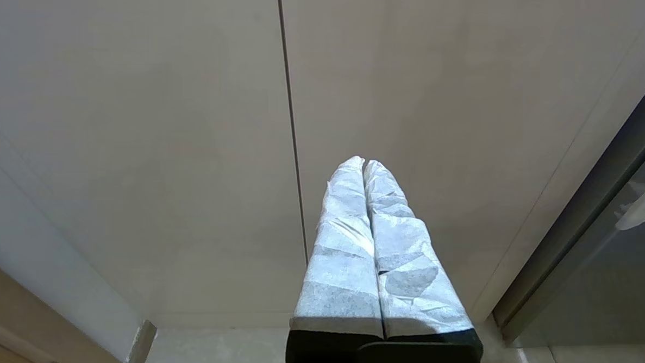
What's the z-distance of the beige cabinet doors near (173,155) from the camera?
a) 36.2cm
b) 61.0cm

b)

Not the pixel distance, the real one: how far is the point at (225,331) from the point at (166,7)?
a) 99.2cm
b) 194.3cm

a)

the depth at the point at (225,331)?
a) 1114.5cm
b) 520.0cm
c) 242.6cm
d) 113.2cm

d)

